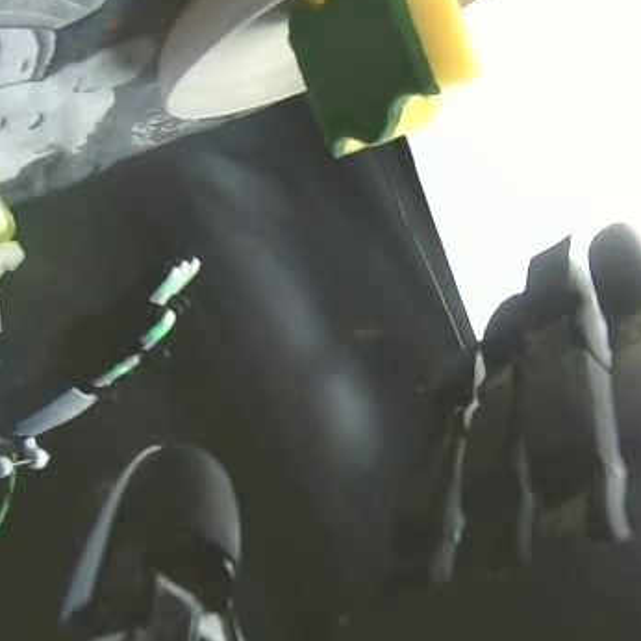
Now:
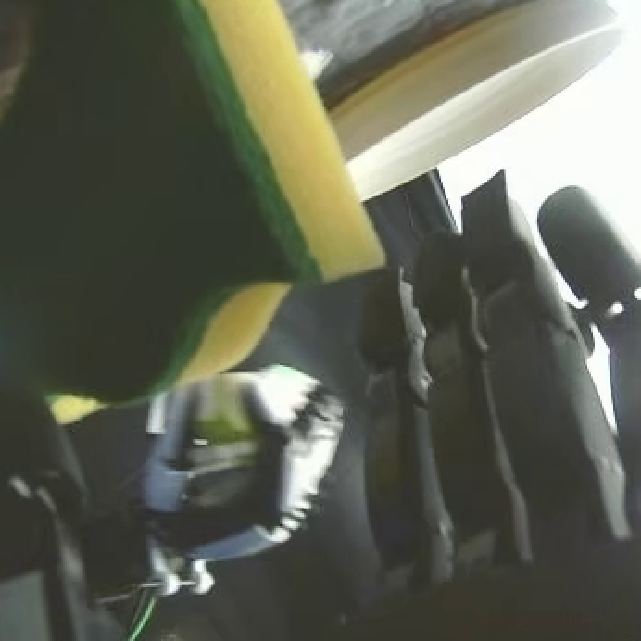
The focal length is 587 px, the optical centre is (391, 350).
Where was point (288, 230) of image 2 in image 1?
moved
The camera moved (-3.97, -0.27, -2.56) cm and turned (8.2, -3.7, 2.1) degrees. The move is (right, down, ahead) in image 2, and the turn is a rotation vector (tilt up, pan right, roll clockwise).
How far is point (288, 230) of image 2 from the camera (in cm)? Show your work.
Same point in image 1: it moved, so can't triangulate
Estimated depth: about 9.1 cm
